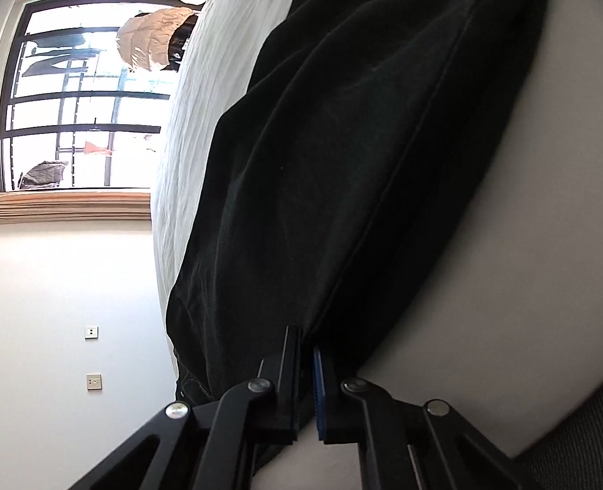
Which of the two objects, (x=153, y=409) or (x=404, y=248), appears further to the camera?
(x=153, y=409)

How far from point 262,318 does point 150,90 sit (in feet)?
8.83

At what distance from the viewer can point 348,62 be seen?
12.0 cm

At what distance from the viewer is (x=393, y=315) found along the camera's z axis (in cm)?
11.1

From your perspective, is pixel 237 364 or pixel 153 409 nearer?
pixel 237 364

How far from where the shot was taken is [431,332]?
0.10 m

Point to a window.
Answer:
(84,99)

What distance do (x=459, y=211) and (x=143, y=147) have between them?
9.486 feet

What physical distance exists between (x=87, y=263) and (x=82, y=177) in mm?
1096

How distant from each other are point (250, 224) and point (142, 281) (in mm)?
1945

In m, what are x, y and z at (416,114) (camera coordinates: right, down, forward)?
(0.042, -0.049, 0.086)

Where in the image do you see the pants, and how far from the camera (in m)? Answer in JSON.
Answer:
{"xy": [348, 156], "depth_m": 0.119}

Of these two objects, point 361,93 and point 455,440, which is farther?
point 361,93

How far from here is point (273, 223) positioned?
0.16 metres

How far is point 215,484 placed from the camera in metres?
0.04

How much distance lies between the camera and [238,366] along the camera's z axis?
0.19 metres

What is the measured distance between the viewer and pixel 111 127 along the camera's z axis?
6.158ft

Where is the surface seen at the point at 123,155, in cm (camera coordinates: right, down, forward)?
(-178.6, -92.9, 218.7)

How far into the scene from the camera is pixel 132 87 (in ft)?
6.01
